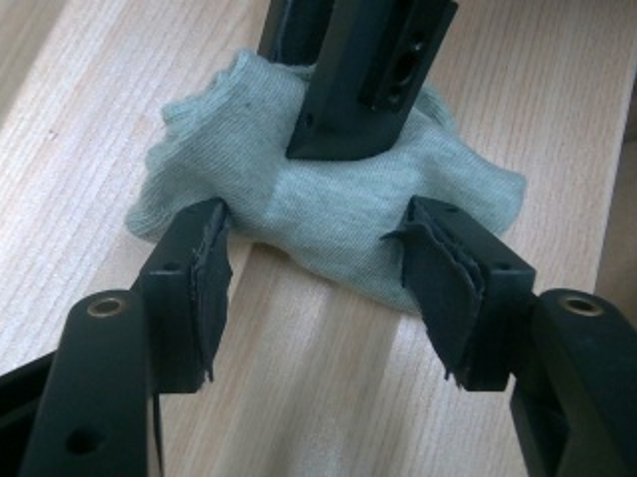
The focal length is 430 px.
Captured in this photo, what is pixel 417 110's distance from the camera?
0.352ft

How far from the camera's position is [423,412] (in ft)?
0.371

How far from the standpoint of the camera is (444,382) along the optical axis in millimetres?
115

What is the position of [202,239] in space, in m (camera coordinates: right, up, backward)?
(-0.021, 0.000, -0.076)

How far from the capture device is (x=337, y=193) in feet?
0.290

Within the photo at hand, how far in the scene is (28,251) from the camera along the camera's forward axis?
0.110 metres

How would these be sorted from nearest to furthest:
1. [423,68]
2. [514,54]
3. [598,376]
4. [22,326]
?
[598,376]
[423,68]
[22,326]
[514,54]

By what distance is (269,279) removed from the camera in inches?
4.56

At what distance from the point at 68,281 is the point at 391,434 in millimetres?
93

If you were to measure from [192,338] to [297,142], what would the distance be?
0.140ft

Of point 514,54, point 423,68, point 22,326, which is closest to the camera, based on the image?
point 423,68

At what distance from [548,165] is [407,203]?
0.066 metres

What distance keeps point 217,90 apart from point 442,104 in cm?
5.8

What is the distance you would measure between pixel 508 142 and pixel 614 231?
0.107 meters

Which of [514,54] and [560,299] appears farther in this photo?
[514,54]

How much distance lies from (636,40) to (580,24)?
0.018 meters

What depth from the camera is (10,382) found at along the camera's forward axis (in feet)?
0.196

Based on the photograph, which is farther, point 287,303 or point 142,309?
point 287,303

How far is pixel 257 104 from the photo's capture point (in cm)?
8.3

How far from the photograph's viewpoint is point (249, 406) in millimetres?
108

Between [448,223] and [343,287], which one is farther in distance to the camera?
[343,287]

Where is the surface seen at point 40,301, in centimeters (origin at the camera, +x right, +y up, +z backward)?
(-7.3, -1.7, -10.8)

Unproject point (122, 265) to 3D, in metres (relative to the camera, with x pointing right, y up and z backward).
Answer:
(-0.053, -0.007, -0.112)
